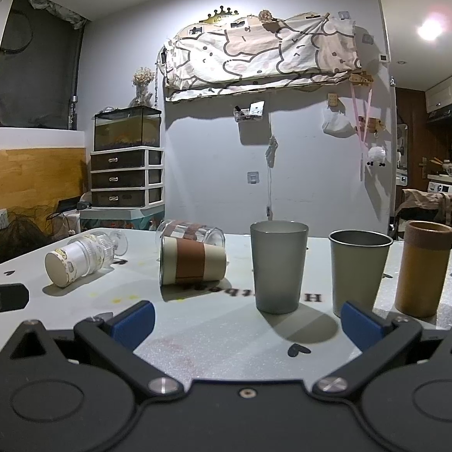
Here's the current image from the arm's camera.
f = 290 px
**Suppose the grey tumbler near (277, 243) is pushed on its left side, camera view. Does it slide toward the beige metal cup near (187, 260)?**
no

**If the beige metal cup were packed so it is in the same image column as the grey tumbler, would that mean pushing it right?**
yes

